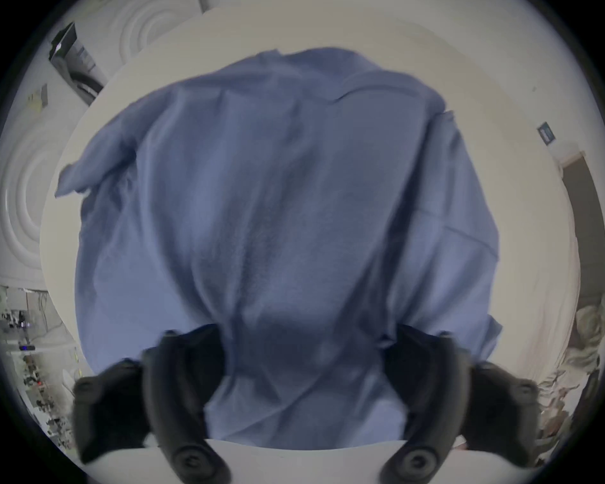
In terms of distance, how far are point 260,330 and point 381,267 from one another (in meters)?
0.080

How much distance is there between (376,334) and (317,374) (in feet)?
0.143

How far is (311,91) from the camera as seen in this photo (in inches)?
4.24

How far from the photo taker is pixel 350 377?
9.0 cm

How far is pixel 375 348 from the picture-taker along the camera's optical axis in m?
0.092

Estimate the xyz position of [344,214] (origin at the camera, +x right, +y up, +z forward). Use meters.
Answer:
(0.023, 0.016, 0.099)

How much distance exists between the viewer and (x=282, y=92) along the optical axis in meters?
0.109

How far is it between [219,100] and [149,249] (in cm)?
13.4

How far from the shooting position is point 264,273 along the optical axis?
0.329 ft

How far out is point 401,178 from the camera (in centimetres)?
9.7

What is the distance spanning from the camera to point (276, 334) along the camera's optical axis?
0.318 feet

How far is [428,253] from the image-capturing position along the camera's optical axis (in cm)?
9.5

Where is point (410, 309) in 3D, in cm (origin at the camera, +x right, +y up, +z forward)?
(6.6, -4.1, 9.3)

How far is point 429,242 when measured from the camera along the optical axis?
0.312ft

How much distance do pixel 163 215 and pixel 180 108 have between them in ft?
0.338

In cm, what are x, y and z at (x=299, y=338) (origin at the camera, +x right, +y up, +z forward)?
(-0.2, -5.6, 9.6)

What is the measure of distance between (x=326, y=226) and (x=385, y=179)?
0.151 ft

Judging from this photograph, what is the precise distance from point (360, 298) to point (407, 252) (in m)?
0.038
